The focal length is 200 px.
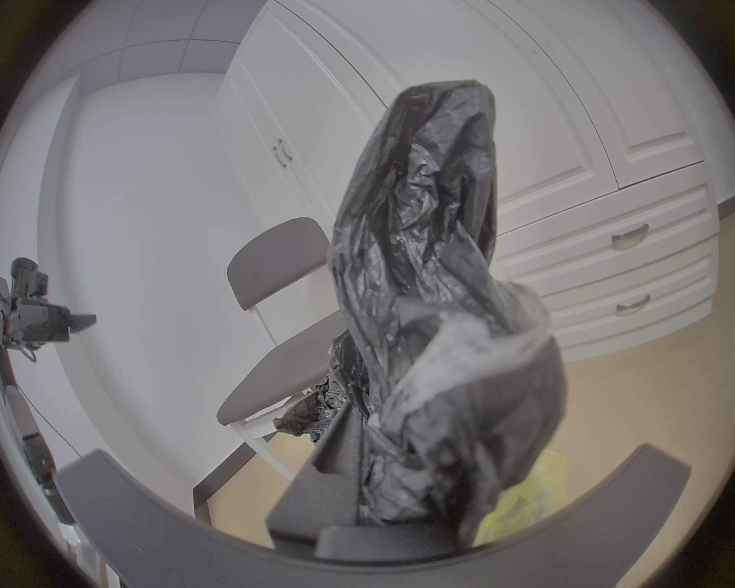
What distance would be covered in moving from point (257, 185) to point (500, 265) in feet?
3.352

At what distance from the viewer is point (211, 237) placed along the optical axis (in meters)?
0.896

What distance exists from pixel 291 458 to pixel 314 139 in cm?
119.0

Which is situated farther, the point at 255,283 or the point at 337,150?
the point at 255,283

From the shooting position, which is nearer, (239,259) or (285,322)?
(239,259)

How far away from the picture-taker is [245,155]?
0.750 meters

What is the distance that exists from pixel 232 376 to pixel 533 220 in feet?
4.189

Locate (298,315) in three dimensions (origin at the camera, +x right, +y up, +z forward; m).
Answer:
(-0.410, -0.122, 1.146)

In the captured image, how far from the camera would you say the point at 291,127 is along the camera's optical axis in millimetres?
556

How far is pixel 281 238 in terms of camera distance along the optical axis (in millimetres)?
629

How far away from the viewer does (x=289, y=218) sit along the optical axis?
2.530ft

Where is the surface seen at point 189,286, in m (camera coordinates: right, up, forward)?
(-0.874, 0.040, 0.777)

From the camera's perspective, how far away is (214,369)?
2.549 ft

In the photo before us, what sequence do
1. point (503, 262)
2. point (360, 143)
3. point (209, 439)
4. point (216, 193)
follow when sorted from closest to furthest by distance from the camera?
point (503, 262) < point (360, 143) < point (209, 439) < point (216, 193)

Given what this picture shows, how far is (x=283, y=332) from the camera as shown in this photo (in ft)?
3.461

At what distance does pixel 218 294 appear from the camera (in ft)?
2.879

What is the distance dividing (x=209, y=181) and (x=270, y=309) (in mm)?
804

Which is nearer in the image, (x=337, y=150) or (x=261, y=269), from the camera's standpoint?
(x=337, y=150)

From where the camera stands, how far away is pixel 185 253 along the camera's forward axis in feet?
2.573

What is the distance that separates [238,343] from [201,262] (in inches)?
18.27

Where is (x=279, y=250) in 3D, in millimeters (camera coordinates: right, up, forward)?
(-293, 147, 628)

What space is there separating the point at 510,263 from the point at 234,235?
1.279m

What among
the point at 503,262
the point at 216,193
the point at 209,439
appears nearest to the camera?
the point at 503,262
